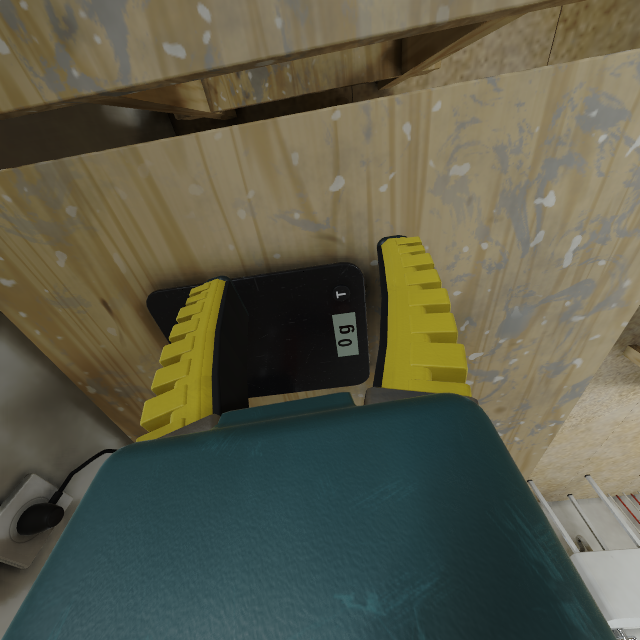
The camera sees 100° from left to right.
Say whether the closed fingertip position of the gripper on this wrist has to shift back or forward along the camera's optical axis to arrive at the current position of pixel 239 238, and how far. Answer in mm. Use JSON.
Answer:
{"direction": "forward", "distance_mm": 109}

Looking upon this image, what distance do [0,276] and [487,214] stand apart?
47.1cm

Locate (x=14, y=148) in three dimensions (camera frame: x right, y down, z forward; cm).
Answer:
(-47.3, -26.5, 41.3)

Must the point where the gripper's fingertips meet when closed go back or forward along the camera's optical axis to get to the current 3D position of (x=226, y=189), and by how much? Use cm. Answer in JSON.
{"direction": "forward", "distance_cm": 8.5}

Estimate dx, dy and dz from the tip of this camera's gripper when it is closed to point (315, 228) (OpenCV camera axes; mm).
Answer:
(2, -66, 105)

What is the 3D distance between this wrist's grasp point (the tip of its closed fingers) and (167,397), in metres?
0.083

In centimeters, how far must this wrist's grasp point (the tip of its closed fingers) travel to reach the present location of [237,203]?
13.9

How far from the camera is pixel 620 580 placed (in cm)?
186.3

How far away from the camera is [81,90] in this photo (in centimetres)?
18.6

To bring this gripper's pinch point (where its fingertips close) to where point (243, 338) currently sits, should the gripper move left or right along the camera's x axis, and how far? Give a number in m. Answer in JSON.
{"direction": "left", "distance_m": 0.030}

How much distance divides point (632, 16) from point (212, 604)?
4.848ft

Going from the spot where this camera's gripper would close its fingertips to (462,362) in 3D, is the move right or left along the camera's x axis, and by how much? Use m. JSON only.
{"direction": "right", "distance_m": 0.041}

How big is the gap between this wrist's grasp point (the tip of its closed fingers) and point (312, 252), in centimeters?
12.7

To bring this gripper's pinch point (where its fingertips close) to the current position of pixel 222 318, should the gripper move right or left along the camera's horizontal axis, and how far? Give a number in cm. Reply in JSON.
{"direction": "left", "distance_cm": 3.3}

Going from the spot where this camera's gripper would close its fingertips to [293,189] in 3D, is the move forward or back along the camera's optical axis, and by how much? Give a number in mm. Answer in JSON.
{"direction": "forward", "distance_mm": 86}

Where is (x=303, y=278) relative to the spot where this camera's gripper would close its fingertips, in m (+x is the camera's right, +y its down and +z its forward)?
(-0.009, -0.021, 0.114)

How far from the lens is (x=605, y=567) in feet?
6.318

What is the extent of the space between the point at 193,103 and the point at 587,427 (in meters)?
2.935

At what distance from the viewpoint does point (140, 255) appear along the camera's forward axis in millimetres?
255

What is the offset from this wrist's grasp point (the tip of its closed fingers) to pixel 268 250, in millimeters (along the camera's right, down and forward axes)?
(-43, -48, 116)
